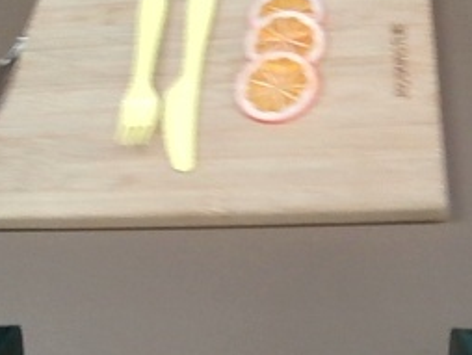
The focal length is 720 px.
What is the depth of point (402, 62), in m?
0.506
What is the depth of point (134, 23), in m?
0.579
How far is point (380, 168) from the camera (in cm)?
45.5
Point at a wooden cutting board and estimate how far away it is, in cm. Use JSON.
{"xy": [359, 158], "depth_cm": 46.2}
